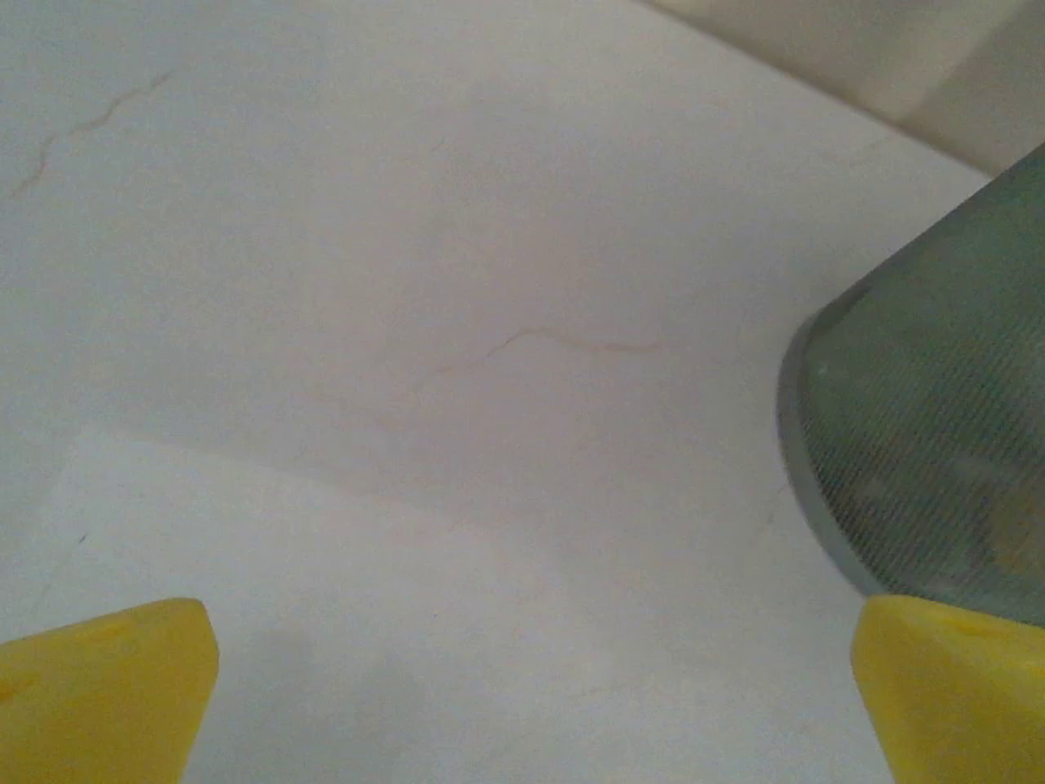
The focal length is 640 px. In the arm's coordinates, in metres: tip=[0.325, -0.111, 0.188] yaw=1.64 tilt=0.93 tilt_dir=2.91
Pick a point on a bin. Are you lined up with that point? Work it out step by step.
Bin: pixel (939, 441)
Spot straight below the gripper: (362, 661)
Error right in the picture ≈ 0.216 m
Error up in the picture ≈ 0.084 m
Picture right, in the arm's axes = (cos(yaw), sin(yaw)) = (cos(1.64), sin(1.64)) = (-0.069, 0.998)
Picture up, in the arm's axes = (-sin(yaw), cos(yaw)) = (-0.998, -0.069)
Move = error right × picture right + error up × picture up = 0.216 × (-0.069, 0.998) + 0.084 × (-0.998, -0.069) = (-0.099, 0.210) m
Target = tip + move = (0.325, -0.111) + (-0.099, 0.210) = (0.226, 0.099) m
Length of the move = √((-0.099)² + 0.210²) = 0.232 m
Lined up (within 0.02 m)? 0.232 ≥ 0.02, so no
